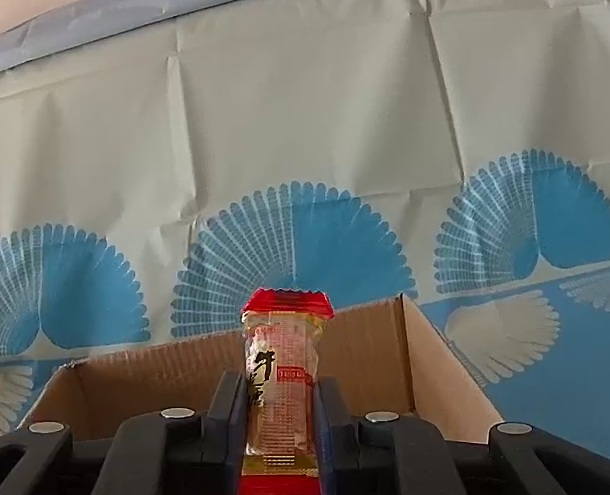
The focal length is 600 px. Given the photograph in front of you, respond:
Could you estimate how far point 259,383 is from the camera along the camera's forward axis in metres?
0.138

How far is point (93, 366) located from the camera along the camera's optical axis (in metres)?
0.449

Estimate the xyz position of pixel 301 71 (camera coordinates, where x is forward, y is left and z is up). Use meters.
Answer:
(0.706, 0.004, 0.212)

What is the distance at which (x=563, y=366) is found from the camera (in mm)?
526

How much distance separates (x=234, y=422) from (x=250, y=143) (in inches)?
24.07

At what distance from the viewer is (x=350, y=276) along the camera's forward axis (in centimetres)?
68.3

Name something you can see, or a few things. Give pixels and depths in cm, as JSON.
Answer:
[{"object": "slim red-capped snack packet", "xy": [287, 377], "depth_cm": 14.0}, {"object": "open box", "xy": [448, 377], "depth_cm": 34.7}]

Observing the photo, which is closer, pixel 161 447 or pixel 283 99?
pixel 161 447

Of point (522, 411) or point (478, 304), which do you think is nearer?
point (522, 411)

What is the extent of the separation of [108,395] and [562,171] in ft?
1.917

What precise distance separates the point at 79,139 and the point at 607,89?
689 millimetres

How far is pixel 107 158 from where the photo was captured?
0.694 metres

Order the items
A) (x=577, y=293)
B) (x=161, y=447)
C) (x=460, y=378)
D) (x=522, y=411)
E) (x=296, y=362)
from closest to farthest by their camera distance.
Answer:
1. (x=161, y=447)
2. (x=296, y=362)
3. (x=460, y=378)
4. (x=522, y=411)
5. (x=577, y=293)

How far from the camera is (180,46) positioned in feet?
2.337

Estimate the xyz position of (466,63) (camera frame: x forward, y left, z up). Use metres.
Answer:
(0.711, -0.204, 0.230)

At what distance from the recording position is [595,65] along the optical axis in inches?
28.12

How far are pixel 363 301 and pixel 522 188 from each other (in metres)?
0.240

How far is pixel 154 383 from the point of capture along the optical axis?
45.5 cm
